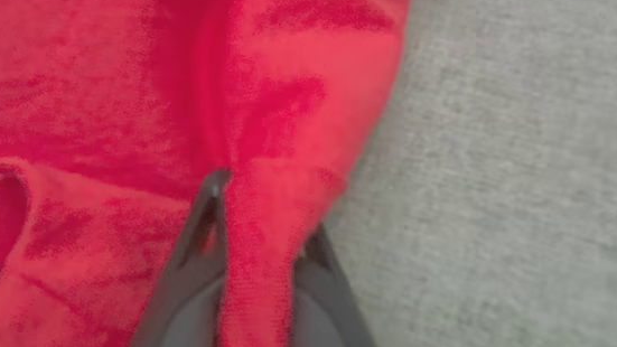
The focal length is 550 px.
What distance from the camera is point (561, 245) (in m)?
0.104

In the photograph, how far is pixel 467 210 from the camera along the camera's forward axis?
0.109m

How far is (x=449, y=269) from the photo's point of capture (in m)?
0.104

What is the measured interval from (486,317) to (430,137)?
0.038 metres

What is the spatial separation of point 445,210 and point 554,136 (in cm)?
2.9

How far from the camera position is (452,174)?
0.369 ft

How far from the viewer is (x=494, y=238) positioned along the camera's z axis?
106 mm

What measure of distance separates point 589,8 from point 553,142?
0.133 feet

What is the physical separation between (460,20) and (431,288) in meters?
0.066

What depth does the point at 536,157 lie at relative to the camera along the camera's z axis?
11.3 centimetres

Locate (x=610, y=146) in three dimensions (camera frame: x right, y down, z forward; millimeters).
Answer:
(60, -6, 114)

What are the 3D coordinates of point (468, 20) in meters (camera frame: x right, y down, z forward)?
(0.038, -0.036, 0.132)

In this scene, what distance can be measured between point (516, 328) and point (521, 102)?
0.048 meters

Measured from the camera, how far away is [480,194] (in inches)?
4.33

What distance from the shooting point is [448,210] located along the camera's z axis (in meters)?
0.109

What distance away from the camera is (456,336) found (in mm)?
98

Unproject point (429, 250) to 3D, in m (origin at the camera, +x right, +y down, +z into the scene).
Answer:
(0.022, 0.014, 0.105)
